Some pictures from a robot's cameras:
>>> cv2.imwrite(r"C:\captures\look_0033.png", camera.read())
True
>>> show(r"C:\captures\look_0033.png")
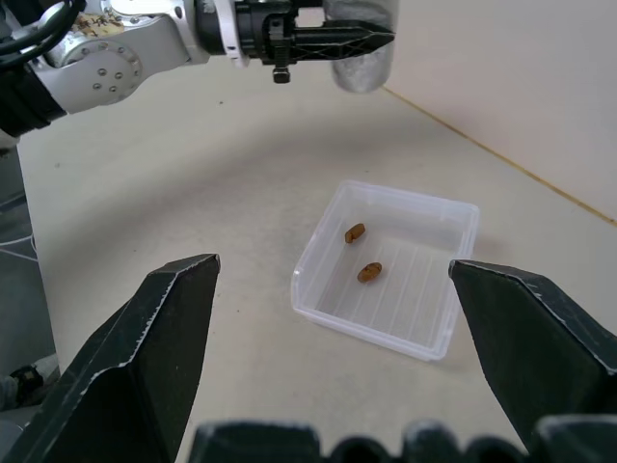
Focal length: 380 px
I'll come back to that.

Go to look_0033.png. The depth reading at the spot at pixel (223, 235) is 32 cm.
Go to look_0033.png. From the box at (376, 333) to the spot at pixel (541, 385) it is 18 cm.
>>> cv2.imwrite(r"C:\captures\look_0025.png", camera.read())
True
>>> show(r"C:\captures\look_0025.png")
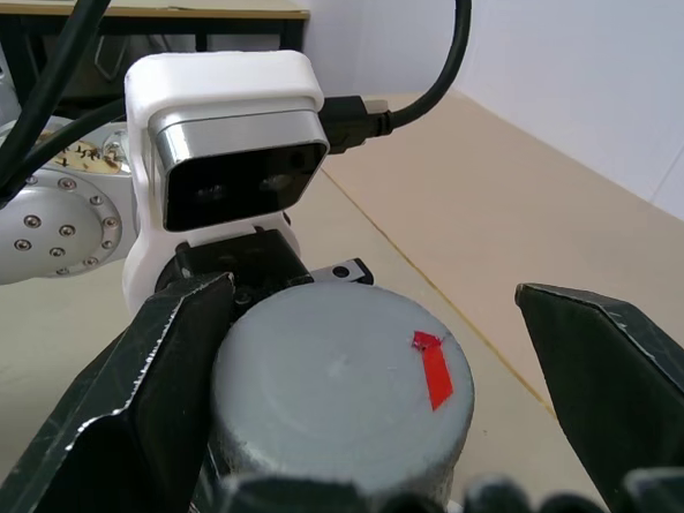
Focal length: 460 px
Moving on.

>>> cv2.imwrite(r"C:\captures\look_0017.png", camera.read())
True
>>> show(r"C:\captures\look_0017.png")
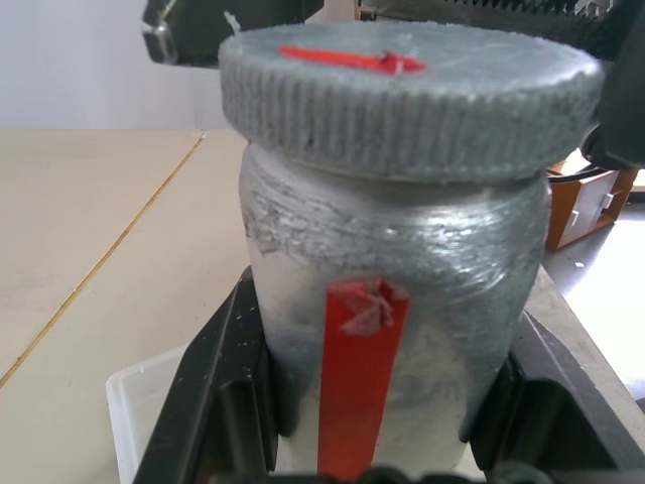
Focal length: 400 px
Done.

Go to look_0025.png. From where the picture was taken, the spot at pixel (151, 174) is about 11 cm away.
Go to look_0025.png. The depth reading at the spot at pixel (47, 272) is 19 cm.
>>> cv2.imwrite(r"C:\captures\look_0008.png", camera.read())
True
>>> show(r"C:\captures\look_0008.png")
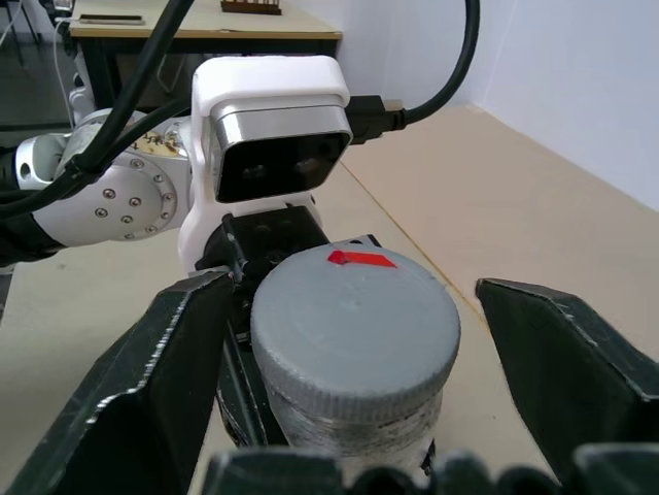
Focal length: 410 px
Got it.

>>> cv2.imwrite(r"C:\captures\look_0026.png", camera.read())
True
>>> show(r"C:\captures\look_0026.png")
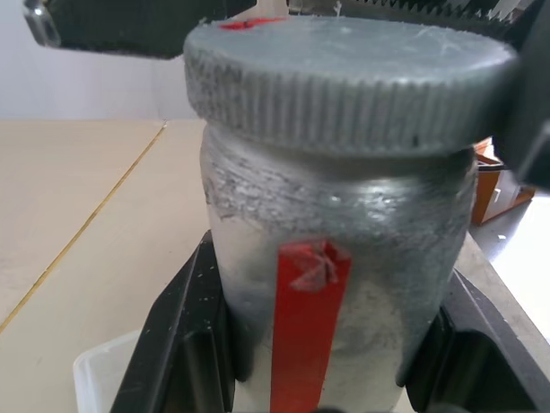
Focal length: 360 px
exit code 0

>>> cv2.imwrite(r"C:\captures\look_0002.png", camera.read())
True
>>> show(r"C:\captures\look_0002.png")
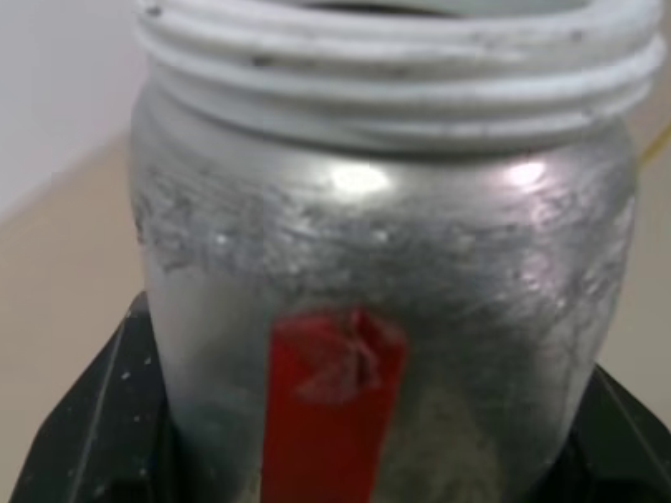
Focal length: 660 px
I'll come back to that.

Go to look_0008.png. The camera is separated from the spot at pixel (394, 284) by 10 cm.
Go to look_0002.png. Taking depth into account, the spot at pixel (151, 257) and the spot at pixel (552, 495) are 5 cm apart.
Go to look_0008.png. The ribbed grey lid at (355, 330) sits 9 cm from the camera.
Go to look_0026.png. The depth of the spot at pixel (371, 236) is 5 cm.
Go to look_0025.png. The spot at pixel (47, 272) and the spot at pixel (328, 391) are 17 cm apart.
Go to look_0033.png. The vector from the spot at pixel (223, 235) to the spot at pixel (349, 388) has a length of 16 cm.
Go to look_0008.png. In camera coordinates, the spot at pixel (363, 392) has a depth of 7 cm.
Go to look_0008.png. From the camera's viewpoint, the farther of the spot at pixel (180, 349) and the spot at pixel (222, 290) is the spot at pixel (222, 290).
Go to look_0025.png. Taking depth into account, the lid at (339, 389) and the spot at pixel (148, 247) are 9 cm apart.
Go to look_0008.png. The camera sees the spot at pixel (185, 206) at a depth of 22 cm.
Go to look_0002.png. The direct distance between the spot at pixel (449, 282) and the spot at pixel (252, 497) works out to 3 cm.
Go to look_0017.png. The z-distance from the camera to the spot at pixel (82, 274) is 32 cm.
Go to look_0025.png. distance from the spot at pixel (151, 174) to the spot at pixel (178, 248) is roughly 3 cm
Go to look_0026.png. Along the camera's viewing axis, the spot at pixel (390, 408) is 8 cm out.
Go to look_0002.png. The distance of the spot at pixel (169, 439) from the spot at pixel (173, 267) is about 2 cm.
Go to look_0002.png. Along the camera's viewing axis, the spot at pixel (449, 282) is 5 cm out.
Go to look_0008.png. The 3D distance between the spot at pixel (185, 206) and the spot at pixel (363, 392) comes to 17 cm.
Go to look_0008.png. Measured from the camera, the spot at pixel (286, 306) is 9 cm away.
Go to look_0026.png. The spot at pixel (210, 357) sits 6 cm from the camera.
